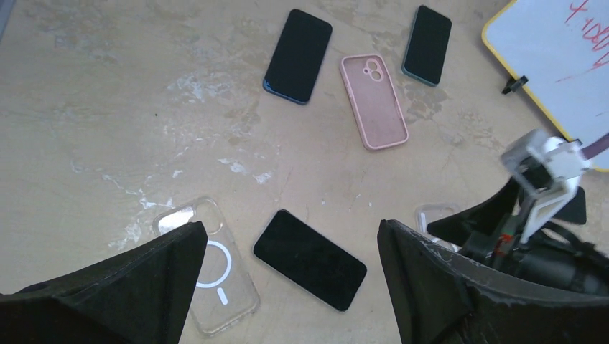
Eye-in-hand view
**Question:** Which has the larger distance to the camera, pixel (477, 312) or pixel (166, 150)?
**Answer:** pixel (166, 150)

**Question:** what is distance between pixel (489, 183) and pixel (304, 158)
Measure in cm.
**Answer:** 31.8 centimeters

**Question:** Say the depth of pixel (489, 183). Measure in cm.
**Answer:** 50.9 centimeters

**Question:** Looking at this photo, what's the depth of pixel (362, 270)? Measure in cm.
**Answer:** 40.8 centimeters

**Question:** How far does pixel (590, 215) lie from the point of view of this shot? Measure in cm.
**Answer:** 55.8 centimeters

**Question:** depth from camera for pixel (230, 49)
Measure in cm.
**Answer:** 43.3 centimeters

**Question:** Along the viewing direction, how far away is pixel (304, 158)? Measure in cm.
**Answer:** 42.9 centimeters

